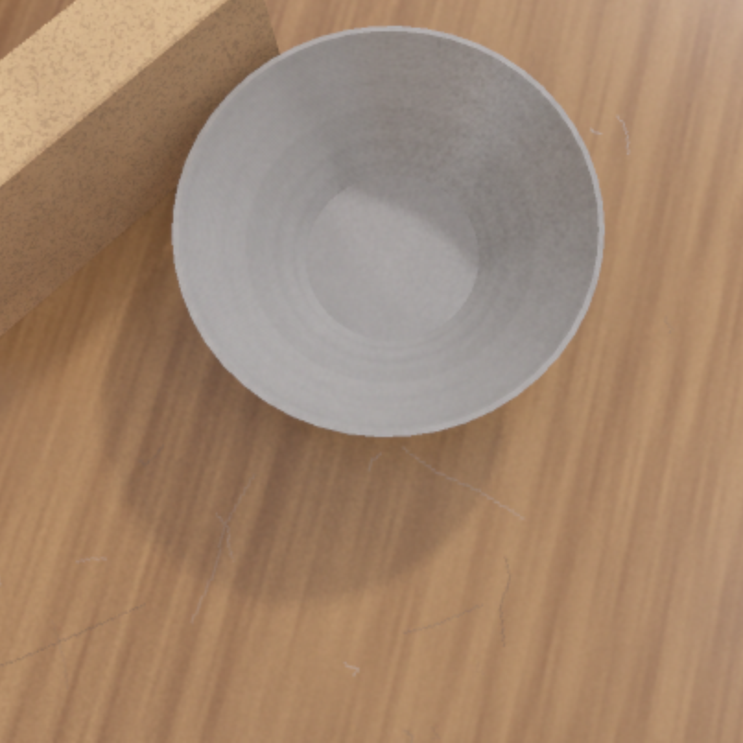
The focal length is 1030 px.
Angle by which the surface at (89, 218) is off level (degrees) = 90
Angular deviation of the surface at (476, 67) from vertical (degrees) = 41
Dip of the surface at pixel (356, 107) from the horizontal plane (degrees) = 47
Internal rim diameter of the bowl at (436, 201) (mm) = 129
